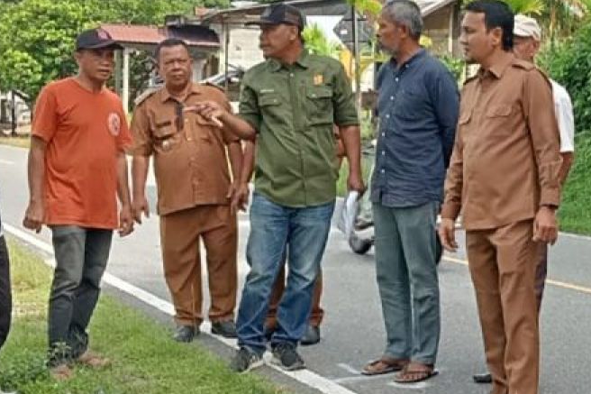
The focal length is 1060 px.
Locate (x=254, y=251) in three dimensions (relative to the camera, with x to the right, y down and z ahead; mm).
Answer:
(-232, 306, 6004)

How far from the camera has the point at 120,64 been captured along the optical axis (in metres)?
40.3

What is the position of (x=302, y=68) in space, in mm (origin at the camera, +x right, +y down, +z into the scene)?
(37, -720, 6004)

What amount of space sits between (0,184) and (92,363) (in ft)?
44.2

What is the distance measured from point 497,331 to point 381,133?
1.29 meters

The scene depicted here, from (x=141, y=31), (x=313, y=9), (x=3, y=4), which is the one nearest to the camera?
(x=313, y=9)

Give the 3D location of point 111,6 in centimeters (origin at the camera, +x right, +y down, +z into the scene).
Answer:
(-714, -737, 4122)

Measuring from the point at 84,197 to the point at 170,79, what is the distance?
40.5 inches

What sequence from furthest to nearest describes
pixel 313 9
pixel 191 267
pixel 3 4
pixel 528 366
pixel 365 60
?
pixel 3 4 → pixel 313 9 → pixel 365 60 → pixel 191 267 → pixel 528 366

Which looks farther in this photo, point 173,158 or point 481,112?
point 173,158

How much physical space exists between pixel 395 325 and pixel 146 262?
15.4 feet

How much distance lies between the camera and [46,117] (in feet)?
18.9

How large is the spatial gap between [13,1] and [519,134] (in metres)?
52.0

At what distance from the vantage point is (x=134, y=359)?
19.9 ft

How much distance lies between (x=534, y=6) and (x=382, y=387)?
15.1 meters

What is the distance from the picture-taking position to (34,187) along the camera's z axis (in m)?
5.76

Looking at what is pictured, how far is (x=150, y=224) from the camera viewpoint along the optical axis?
12.9 meters

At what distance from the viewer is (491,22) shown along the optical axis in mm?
4874

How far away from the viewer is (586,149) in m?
16.8

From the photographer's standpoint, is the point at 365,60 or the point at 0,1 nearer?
the point at 365,60

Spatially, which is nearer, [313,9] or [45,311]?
[45,311]

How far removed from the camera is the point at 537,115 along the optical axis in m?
4.77

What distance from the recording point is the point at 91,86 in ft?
19.2
